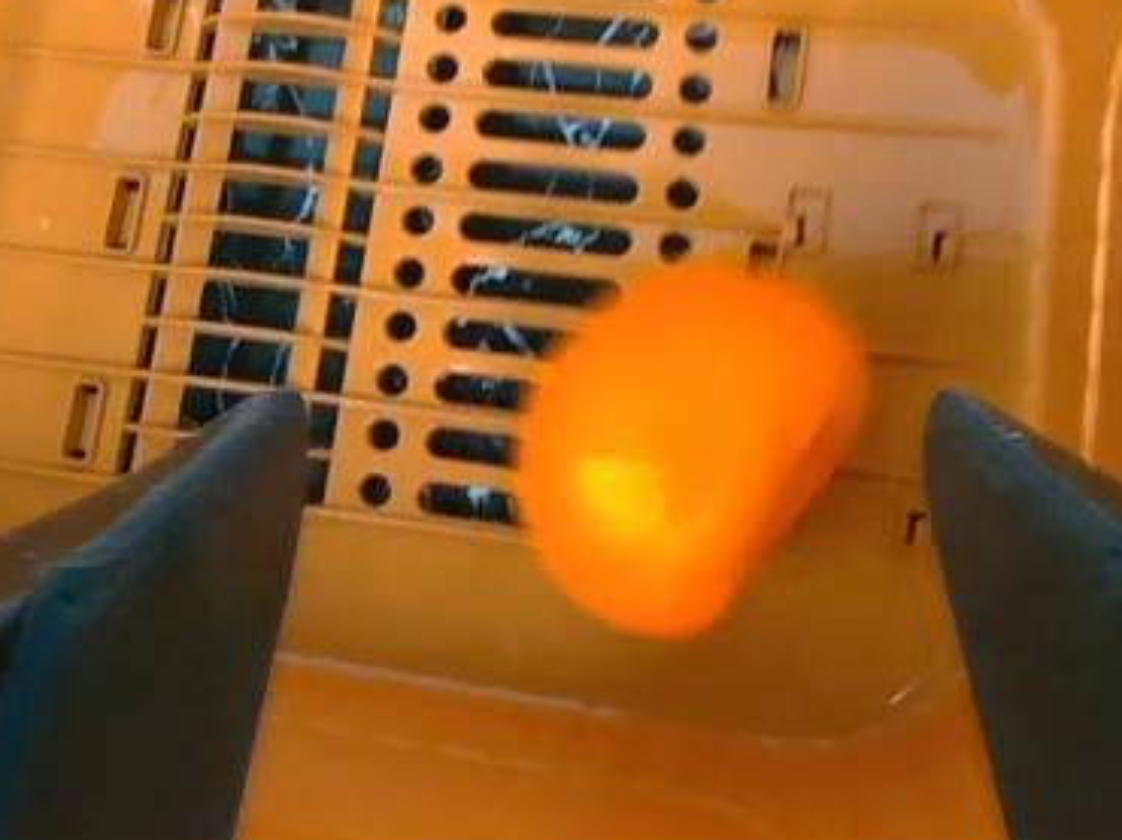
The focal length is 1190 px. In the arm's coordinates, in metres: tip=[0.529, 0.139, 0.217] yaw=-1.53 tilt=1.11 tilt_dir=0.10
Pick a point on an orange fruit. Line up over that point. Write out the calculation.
Orange fruit: pixel (692, 420)
Where the gripper would land: (691, 479)
Offset right in the image ~ 0.001 m
Offset up in the image ~ 0.013 m
Image right, in the arm's axes = (cos(yaw), sin(yaw)) = (cos(-1.53), sin(-1.53)) = (0.041, -0.999)
Image up, in the arm's axes = (-sin(yaw), cos(yaw)) = (0.999, 0.041)
Move = offset right * image right + offset up * image up = 0.001 * (0.041, -0.999) + 0.013 * (0.999, 0.041) = (0.013, 0.000) m
Goal = tip + move = (0.529, 0.139) + (0.013, 0.000) = (0.542, 0.139) m
Distance to move = sqrt(0.013**2 + 0.000**2) = 0.013 m
Lined up to begin with (within 0.02 m)? 0.013 < 0.02, so yes
